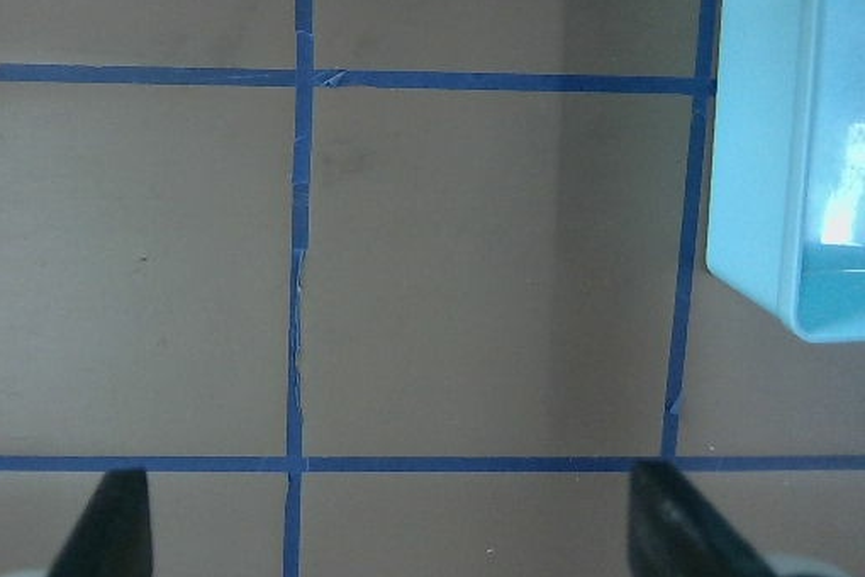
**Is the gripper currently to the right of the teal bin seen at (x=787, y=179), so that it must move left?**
Nope.

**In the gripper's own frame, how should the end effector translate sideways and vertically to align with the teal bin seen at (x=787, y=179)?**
Right: 22.2 centimetres and up: 4.0 centimetres.

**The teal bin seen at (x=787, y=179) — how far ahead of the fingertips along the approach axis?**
About 24.7 centimetres.

